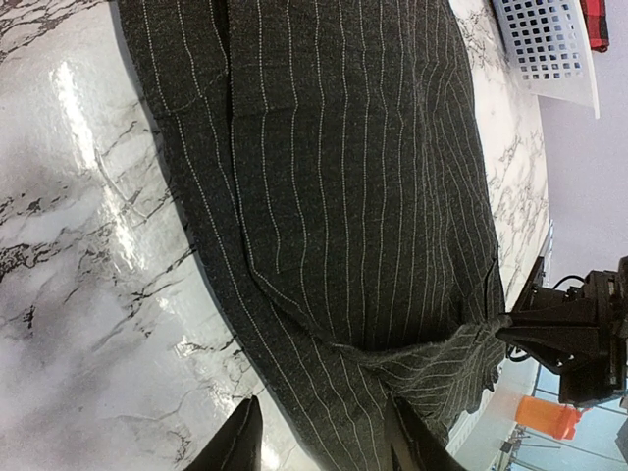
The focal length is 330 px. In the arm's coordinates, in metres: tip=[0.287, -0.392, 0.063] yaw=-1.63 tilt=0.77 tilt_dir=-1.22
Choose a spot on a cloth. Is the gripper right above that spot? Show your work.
Cloth: pixel (317, 122)
Spot straight below the gripper: (240, 354)
Gap right in the image: about 0.029 m
Gap up in the image: about 0.095 m
Image right, in the arm's axes = (cos(yaw), sin(yaw)) = (cos(-1.63), sin(-1.63)) = (-0.059, -0.998)
Image up, in the arm's axes = (-sin(yaw), cos(yaw)) = (0.998, -0.059)
Move = gap right * image right + gap up * image up = 0.029 * (-0.059, -0.998) + 0.095 * (0.998, -0.059) = (0.093, -0.035) m
Goal = tip + move = (0.287, -0.392) + (0.093, -0.035) = (0.380, -0.427) m
Length of the move = sqrt(0.093^2 + (-0.035)^2) = 0.099 m
Lined up (within 0.02 m)? 0.099 >= 0.02, so no
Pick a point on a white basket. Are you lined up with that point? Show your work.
White basket: pixel (544, 31)
Spot straight below the gripper: (240, 354)
Gap right in the image: about 0.312 m
Gap up in the image: about 0.249 m
Image right, in the arm's axes = (cos(yaw), sin(yaw)) = (cos(-1.63), sin(-1.63)) = (-0.059, -0.998)
Image up, in the arm's axes = (-sin(yaw), cos(yaw)) = (0.998, -0.059)
Move = gap right * image right + gap up * image up = 0.312 * (-0.059, -0.998) + 0.249 * (0.998, -0.059) = (0.230, -0.326) m
Goal = tip + move = (0.287, -0.392) + (0.230, -0.326) = (0.517, -0.718) m
Length of the move = sqrt(0.230^2 + (-0.326)^2) = 0.399 m
Lined up (within 0.02 m)? 0.399 >= 0.02, so no
